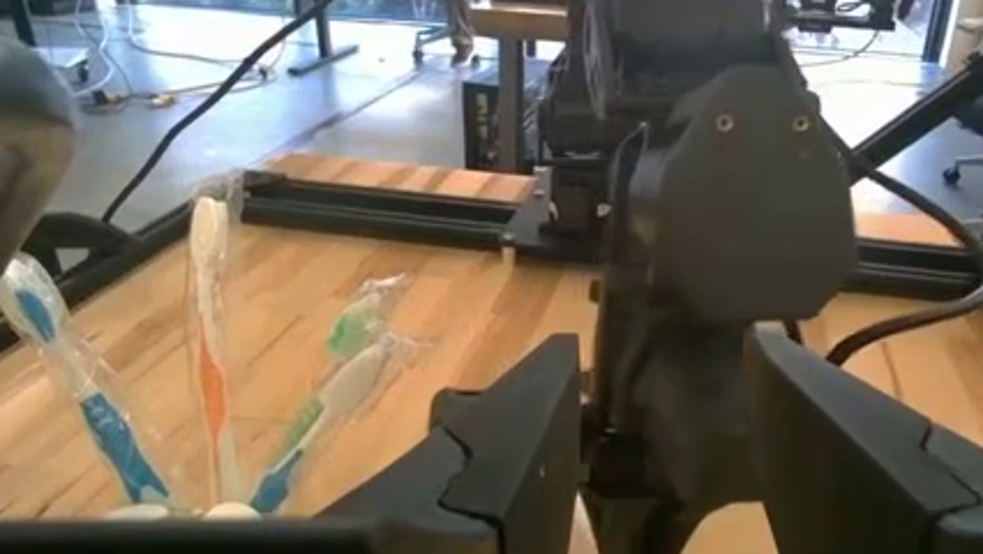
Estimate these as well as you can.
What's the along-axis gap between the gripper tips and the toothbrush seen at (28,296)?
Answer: 12.1cm in the pointing direction.
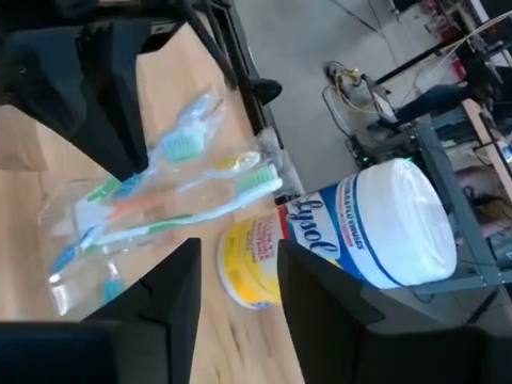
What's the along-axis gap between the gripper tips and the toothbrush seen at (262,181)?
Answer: 10.6cm in the pointing direction.
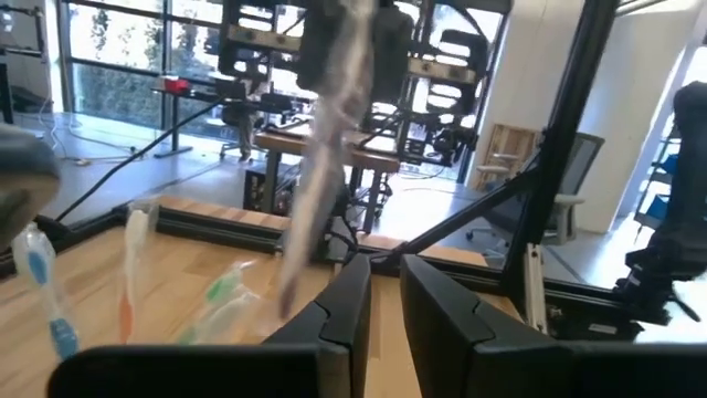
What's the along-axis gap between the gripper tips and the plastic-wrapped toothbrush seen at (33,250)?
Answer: 7.9cm in the pointing direction.
